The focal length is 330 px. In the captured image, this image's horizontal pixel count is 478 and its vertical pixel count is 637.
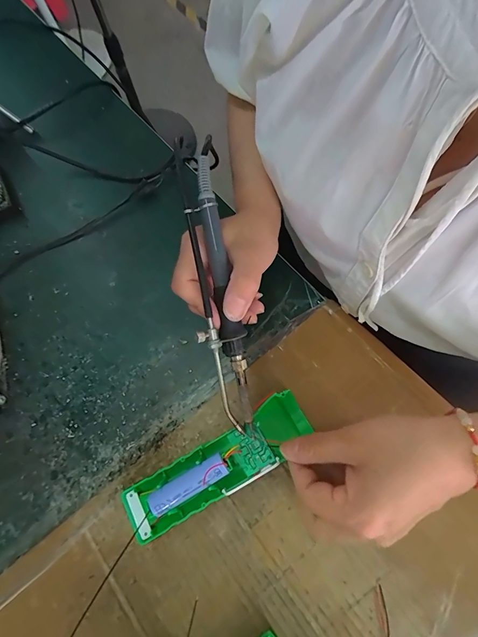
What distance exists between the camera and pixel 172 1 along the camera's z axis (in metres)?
1.139

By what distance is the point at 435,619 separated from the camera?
0.240 meters

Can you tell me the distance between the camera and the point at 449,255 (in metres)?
0.195

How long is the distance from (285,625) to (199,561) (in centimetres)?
7.6

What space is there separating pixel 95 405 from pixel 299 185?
0.261m

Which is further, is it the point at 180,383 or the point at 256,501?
the point at 180,383

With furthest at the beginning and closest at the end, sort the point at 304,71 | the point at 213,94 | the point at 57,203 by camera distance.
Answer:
1. the point at 213,94
2. the point at 57,203
3. the point at 304,71

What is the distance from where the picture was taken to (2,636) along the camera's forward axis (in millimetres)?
247

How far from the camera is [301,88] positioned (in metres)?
0.212

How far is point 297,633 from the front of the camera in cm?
24.3

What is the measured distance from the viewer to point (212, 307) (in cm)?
24.1

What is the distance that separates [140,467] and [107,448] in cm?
3.6

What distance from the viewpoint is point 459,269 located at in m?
0.196

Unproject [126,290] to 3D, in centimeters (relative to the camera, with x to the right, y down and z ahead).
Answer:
(-11.9, -3.0, 35.0)

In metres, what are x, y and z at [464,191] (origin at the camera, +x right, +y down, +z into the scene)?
(0.113, -0.064, 0.167)

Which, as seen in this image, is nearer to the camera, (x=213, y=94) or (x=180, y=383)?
(x=180, y=383)

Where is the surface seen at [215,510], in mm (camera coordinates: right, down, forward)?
(-20, 158, 274)

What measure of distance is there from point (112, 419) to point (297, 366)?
17.8 cm

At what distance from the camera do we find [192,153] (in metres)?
1.146

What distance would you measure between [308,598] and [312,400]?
5.74 inches

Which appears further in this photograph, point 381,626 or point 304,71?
point 381,626

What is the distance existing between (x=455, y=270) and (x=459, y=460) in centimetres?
11.0

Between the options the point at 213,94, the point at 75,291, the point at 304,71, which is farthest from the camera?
the point at 213,94
